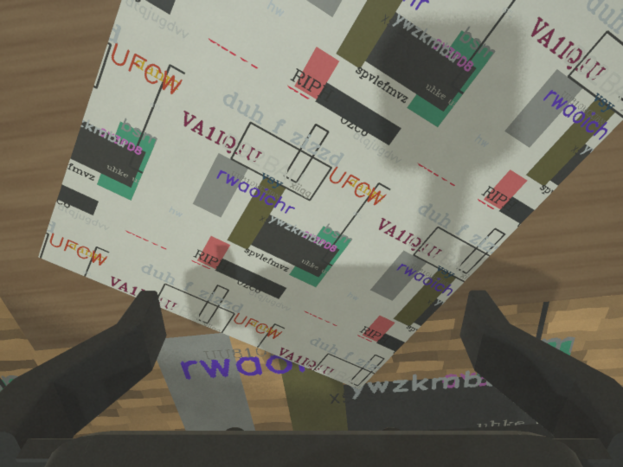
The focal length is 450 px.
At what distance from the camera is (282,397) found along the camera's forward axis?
308 mm

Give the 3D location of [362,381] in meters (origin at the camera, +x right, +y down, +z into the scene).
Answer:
(0.033, 0.098, 0.295)

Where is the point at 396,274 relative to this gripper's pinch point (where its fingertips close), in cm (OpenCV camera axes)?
(4.7, -0.7, 8.6)

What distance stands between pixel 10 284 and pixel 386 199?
0.216 m

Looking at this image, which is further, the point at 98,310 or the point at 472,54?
the point at 98,310

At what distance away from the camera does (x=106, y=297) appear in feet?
0.851

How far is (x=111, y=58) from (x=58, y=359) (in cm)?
12.7

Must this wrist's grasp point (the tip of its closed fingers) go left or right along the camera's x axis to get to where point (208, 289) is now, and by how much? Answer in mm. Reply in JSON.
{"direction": "left", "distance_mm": 59}

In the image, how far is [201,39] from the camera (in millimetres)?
185

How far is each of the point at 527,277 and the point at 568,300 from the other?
0.035 metres

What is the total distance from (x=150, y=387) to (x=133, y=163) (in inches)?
6.56

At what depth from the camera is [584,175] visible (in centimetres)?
21.7

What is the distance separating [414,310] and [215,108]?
158 mm

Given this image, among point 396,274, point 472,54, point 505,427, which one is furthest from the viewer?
point 505,427

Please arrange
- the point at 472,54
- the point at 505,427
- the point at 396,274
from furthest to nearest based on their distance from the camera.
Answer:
the point at 505,427
the point at 396,274
the point at 472,54

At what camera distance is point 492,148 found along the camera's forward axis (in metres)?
0.209

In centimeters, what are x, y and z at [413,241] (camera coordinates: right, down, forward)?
(5.4, 0.4, 23.7)

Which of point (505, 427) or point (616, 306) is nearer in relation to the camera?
point (616, 306)

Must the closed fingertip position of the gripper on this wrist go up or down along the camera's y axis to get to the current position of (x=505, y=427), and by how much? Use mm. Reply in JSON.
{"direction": "down", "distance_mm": 238}

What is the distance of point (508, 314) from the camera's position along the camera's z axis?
0.267 metres

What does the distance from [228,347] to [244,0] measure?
197mm

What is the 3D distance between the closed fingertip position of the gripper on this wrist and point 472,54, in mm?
127

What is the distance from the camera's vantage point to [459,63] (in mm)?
190

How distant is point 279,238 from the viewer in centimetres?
23.7

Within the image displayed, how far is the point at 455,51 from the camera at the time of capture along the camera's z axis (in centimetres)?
18.7

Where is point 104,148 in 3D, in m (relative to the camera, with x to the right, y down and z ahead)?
(-0.098, -0.040, 0.211)
